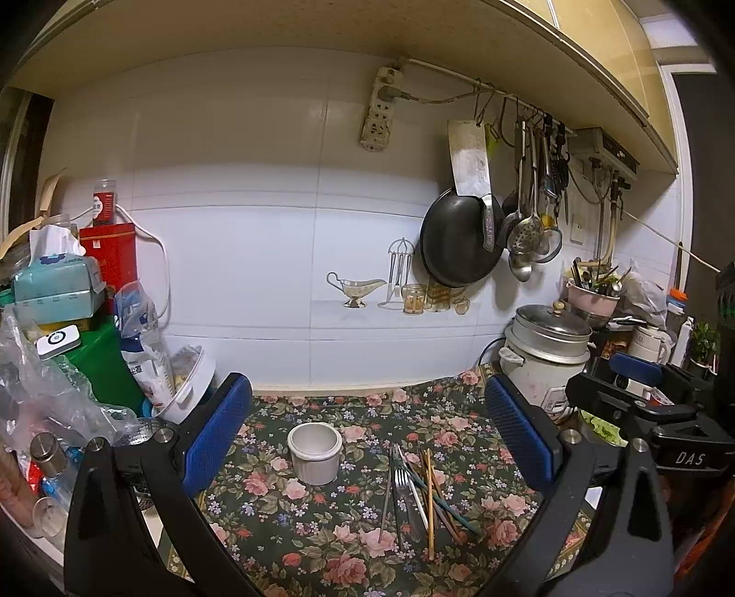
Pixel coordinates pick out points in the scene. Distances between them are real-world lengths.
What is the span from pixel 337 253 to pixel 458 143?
1.171ft

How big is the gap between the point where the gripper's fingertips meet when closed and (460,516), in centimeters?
43.9

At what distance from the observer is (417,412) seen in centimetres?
67.2

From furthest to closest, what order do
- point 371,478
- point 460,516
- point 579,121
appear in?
1. point 579,121
2. point 371,478
3. point 460,516

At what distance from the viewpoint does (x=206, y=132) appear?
1.483ft

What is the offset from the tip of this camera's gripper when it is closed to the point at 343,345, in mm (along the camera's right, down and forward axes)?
(-58, 81, 532)

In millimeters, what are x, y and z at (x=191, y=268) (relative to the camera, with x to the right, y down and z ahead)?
(-385, -61, 528)

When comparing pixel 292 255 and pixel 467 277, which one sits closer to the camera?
pixel 292 255

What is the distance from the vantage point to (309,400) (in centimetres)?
65.8

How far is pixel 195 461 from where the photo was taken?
0.207 ft

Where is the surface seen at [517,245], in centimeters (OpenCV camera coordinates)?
(36.7, -12.4, 62.1)

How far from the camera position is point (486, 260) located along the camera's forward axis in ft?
2.01

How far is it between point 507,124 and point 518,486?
2.833 feet

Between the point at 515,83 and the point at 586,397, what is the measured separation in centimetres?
66.4

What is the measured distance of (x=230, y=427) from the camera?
0.298 ft

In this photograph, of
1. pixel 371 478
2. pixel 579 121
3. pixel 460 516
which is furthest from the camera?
pixel 579 121

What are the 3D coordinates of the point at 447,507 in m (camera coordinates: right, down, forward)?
(0.140, 0.372, 0.380)

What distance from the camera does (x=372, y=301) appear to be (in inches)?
25.54

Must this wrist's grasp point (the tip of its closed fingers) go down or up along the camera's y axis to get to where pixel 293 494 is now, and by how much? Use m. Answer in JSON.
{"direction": "down", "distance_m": 0.314}

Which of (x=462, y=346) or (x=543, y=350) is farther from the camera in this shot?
(x=462, y=346)

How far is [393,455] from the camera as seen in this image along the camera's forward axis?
1.685ft

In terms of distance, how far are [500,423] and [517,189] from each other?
2.094ft

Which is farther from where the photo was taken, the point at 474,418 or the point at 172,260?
the point at 474,418

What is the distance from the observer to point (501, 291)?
733mm

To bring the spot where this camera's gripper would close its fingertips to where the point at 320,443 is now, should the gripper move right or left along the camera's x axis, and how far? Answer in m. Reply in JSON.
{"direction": "left", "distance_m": 0.088}

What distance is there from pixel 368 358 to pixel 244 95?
2.242ft

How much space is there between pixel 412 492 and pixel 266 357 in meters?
0.44
